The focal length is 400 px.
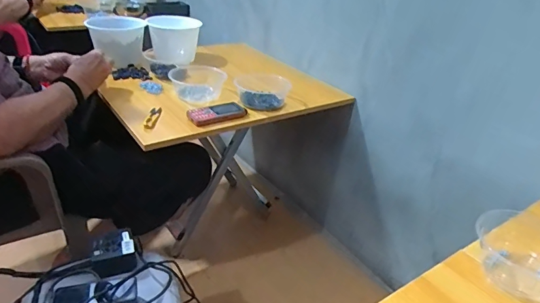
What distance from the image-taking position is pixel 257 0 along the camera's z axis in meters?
1.336

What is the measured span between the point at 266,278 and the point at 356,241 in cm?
28.3

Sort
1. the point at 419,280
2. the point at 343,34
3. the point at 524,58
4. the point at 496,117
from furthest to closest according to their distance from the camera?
the point at 343,34 → the point at 496,117 → the point at 524,58 → the point at 419,280

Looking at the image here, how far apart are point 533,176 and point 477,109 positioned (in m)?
0.162

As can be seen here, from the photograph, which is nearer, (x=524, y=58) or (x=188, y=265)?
(x=524, y=58)

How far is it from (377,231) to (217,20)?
0.958 meters

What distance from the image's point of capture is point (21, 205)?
0.766m

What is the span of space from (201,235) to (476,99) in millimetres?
952

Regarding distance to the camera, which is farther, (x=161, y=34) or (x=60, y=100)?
(x=161, y=34)

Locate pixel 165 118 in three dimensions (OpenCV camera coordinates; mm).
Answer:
(-236, -74, 906)

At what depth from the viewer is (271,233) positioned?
1.321 m

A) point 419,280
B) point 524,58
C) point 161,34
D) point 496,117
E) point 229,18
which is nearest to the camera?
point 419,280

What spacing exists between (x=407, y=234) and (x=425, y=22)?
0.506m

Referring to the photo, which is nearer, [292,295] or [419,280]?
[419,280]

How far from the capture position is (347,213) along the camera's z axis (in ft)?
3.916

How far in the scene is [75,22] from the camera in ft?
5.952

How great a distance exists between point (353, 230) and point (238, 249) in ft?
1.263

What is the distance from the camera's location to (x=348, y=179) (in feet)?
3.837

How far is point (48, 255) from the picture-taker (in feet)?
3.686

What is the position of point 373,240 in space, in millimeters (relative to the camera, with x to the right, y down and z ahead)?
(290, 250, 1122)

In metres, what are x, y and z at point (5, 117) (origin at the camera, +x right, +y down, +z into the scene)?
(-0.458, -0.060, 0.696)

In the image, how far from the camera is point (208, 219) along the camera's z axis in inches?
55.78

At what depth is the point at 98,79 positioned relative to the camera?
0.961 m
